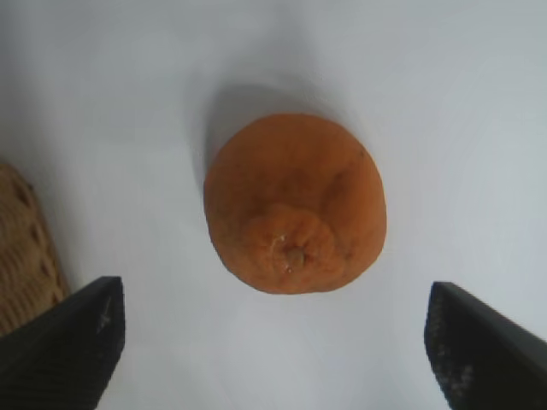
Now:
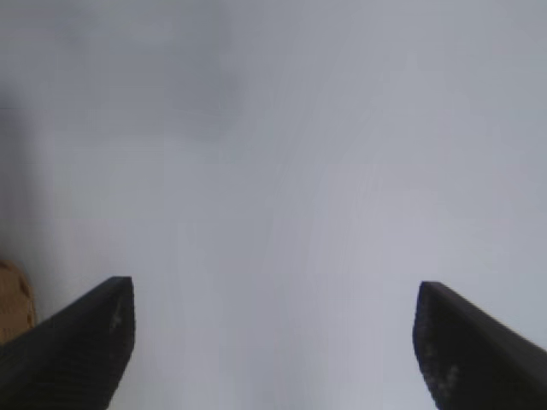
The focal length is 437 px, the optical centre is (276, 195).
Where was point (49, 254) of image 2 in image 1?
[59, 129]
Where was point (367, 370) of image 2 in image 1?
[492, 276]
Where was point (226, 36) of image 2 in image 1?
out of view
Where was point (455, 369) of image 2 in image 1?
on the gripper
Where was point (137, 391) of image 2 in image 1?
[188, 297]
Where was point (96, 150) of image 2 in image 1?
out of view
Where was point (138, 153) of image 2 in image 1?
out of view
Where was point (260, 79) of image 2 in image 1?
out of view
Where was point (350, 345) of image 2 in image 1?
[470, 243]
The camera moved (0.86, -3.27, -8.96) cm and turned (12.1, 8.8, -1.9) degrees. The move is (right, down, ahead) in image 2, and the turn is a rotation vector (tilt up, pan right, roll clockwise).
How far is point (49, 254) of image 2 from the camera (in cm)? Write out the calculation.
In image 1: (59, 129)
Lens distortion: small
With the camera's turn undone = (59, 129) rotated by (-12.1, -8.8, 1.9) degrees = (-28, 211)
Disparity in x = -28 - 49 = -77 px
Pixels from centre = -28 - 276 = -304 px
Depth = (focal length × move right - pixels from centre × move ahead) / disparity = (437 × 0.86 - (-304) × (-8.96)) / (-77) = (375.82 - 2723.84) / (-77) = -2348.02 / (-77) = 30.5 cm
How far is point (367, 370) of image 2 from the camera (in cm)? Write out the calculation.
In image 1: (492, 276)
Lens distortion: small
With the camera's turn undone = (492, 276) rotated by (-12.1, -8.8, 1.9) degrees = (420, 375)
Disparity in x = 420 - 367 = 53 px
Pixels from centre = 420 - 276 = 144 px
Depth = (focal length × move right - pixels from centre × move ahead) / disparity = (437 × 0.86 - 144 × (-8.96)) / 53 = (375.82 - (-1290.24)) / 53 = 1666.06 / 53 = 31.4 cm
